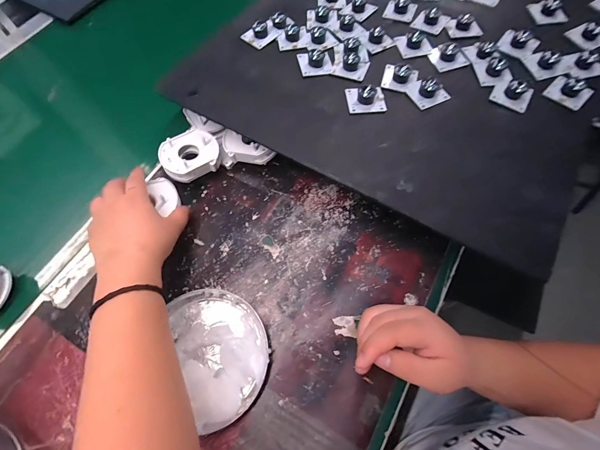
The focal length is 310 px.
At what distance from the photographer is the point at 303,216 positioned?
37.5 centimetres

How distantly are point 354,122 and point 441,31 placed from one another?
221 millimetres

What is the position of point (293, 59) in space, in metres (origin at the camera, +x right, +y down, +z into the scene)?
(-0.009, -0.224, 0.417)

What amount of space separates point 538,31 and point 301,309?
540 millimetres

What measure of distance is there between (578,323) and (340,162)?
154.0 centimetres

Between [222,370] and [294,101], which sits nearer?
[222,370]

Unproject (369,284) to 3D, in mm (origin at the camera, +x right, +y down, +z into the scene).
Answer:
(76, 65, 338)

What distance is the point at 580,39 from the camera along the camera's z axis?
0.440 metres

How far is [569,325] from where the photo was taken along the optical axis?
4.287 feet

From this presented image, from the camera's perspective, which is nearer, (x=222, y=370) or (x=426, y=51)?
(x=222, y=370)

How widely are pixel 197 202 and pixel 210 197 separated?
0.016 m

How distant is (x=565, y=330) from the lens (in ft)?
4.327

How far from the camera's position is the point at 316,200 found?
1.257ft

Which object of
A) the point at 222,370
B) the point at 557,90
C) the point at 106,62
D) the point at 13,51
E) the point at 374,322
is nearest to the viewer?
the point at 374,322

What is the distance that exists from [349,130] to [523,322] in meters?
0.643

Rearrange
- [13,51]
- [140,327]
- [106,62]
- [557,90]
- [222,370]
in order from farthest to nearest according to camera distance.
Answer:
[106,62] → [13,51] → [557,90] → [222,370] → [140,327]

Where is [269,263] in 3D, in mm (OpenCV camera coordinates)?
(-35, 44, 353)

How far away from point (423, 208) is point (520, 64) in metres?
0.295

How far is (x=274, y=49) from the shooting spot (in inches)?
16.94

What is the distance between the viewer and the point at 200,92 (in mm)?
393

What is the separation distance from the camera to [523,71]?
42.3 centimetres

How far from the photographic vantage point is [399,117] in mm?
370

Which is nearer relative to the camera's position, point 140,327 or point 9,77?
point 140,327
